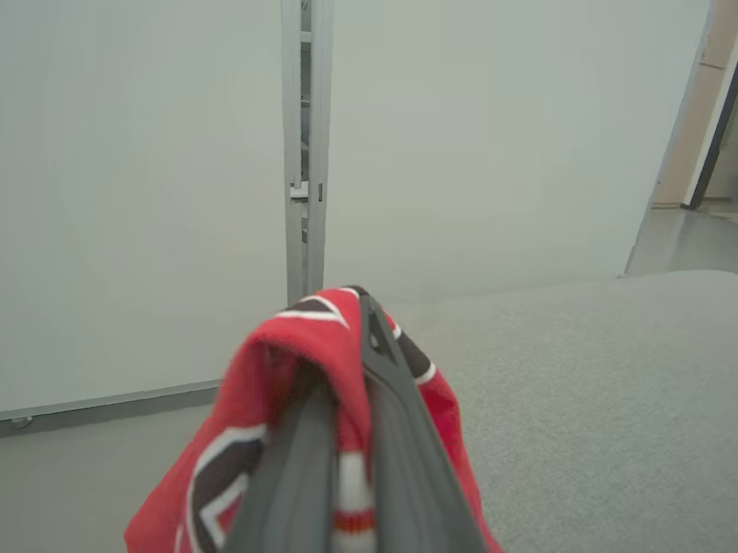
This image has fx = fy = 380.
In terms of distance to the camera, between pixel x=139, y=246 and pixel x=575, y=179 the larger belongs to pixel x=575, y=179.
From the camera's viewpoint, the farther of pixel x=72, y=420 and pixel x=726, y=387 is pixel x=72, y=420.
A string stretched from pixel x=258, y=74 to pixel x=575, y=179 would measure 81 cm.
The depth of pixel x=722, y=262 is 237 cm.
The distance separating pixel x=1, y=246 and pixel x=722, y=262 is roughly 329 cm.
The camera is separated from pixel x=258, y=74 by 64 cm.
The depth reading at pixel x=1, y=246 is 57 cm.
